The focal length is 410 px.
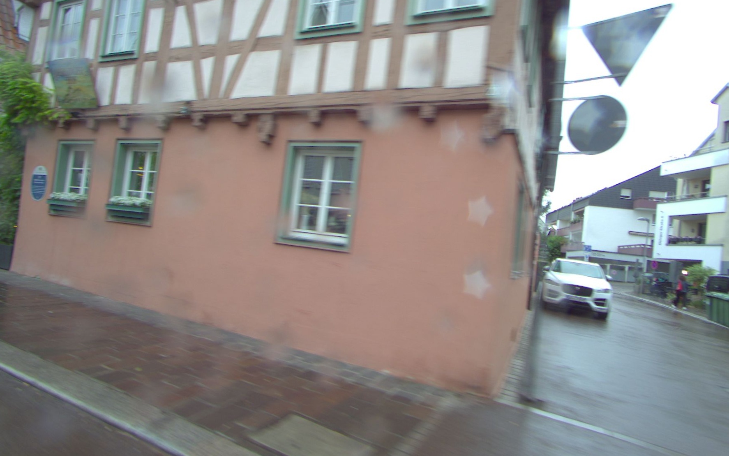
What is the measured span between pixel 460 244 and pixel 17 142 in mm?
8846

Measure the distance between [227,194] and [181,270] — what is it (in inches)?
52.2

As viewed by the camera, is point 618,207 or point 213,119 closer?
point 213,119

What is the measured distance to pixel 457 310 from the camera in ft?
14.0

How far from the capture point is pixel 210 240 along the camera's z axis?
229 inches

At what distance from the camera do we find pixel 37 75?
7.72 m

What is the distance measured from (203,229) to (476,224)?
3848 millimetres

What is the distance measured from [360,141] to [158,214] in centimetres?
350

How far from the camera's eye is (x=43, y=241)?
24.8 feet

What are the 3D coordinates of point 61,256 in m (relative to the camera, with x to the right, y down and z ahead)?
(-5.36, 0.48, 7.29)

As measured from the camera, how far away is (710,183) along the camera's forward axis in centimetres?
2704

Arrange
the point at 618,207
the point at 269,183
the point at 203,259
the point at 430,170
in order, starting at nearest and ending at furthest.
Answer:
the point at 430,170, the point at 269,183, the point at 203,259, the point at 618,207

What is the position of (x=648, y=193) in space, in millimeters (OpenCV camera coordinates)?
(32870, -3799, 46270)

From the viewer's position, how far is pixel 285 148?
537 cm

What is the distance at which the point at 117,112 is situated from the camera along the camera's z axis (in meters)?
6.68

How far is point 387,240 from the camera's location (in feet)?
15.5

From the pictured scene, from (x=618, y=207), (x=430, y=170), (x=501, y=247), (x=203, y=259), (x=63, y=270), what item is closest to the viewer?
(x=501, y=247)

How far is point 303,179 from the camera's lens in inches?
222

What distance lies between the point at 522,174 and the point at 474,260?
1.87 m

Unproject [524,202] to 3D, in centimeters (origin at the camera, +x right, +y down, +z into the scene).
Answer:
(243, -38, 613)

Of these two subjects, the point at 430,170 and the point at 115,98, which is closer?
the point at 430,170

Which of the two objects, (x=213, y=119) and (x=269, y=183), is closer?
(x=269, y=183)

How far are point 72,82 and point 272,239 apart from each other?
459cm
